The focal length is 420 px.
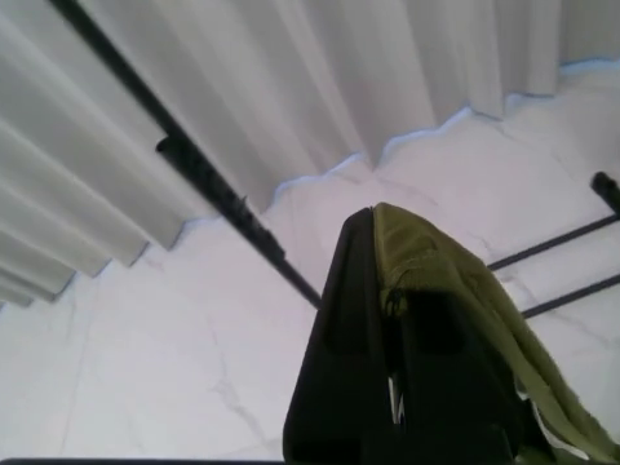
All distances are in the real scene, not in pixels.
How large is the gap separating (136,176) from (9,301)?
79.3 centimetres

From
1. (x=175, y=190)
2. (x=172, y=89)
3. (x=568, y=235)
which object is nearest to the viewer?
(x=568, y=235)

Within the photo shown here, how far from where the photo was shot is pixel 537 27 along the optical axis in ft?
3.549

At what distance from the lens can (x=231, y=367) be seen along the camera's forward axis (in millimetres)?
1175

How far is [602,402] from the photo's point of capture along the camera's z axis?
0.774 metres

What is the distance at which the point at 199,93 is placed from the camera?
1167 mm

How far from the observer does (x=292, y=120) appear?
1276mm

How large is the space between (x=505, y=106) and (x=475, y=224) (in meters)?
0.423

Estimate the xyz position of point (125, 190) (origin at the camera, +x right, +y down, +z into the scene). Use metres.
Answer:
(-0.595, -0.136, 1.394)

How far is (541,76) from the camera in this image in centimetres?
119.1

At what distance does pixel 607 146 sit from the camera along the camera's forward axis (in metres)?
1.073

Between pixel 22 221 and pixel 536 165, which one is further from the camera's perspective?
pixel 22 221

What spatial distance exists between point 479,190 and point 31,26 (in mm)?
1171

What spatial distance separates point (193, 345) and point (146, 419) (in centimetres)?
22.9

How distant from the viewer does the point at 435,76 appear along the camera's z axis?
1.213 metres

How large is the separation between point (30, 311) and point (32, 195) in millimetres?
612

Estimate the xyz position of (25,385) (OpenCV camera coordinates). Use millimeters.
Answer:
(-958, 518, 1457)

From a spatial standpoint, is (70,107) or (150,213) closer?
(70,107)

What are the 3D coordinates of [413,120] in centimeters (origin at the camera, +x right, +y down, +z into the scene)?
(34.1, -36.4, 133.5)

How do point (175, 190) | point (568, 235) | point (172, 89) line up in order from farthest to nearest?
1. point (175, 190)
2. point (172, 89)
3. point (568, 235)

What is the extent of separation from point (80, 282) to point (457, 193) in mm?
1420

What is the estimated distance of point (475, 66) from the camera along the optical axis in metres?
1.177

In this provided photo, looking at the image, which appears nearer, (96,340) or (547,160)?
(547,160)
